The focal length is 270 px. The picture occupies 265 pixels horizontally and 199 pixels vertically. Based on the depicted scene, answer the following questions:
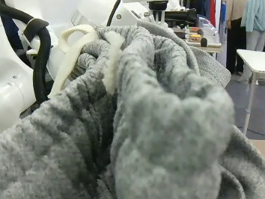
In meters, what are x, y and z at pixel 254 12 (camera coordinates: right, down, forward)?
(1.682, -1.252, 3.395)

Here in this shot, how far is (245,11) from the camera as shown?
11.407ft

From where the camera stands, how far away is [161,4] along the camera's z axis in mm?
285

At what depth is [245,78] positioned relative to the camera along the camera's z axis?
408.8 centimetres

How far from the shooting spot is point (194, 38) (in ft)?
7.809

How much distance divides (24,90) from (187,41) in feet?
6.304

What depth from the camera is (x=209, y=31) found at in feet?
7.608

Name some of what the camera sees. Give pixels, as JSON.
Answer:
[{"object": "fabric", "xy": [150, 176]}]

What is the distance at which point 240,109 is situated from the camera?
3103mm

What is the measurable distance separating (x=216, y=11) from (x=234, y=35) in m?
0.509

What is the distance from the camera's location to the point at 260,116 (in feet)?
9.713

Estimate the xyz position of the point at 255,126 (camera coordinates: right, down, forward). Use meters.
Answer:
(1.345, 0.275, 2.746)

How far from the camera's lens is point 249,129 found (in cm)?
266.2
